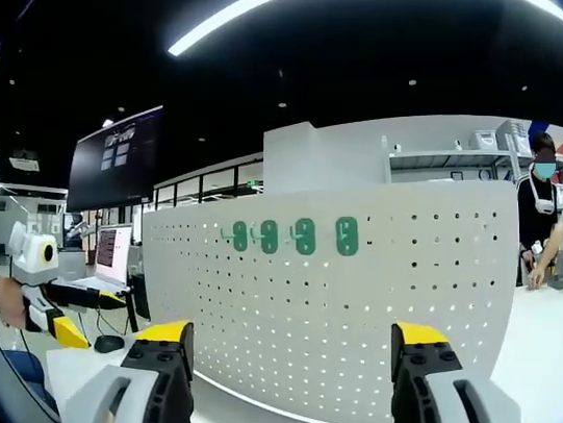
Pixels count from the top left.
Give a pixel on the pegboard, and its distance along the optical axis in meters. (359, 321), 0.2m
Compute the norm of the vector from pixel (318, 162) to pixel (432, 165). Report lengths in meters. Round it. Approximately 1.5m
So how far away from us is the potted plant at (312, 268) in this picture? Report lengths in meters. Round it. This image doesn't seem to have a potted plant in it.
